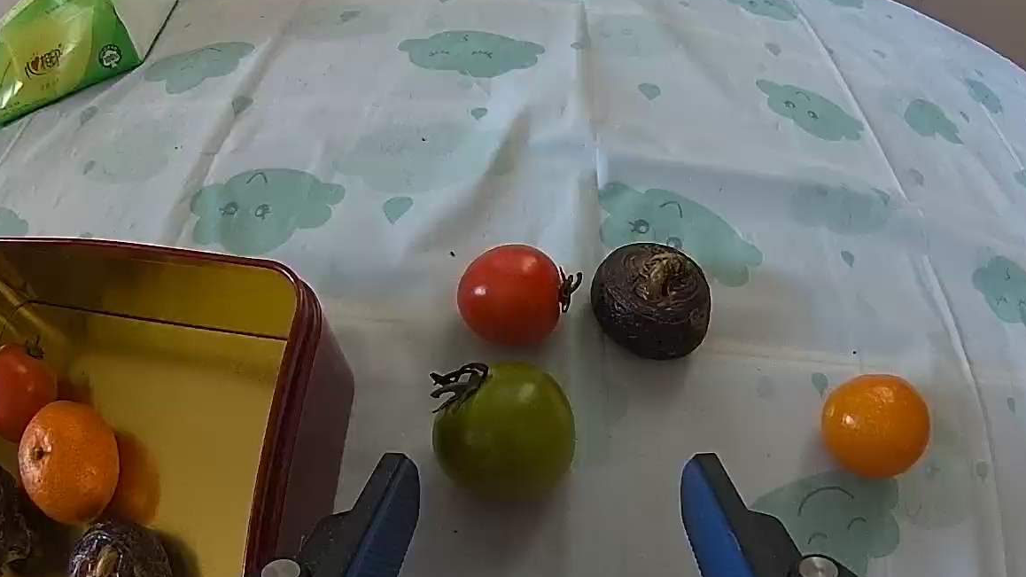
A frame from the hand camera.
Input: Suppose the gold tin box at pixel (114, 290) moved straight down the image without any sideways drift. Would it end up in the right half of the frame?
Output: no
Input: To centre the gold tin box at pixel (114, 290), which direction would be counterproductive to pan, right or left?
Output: right
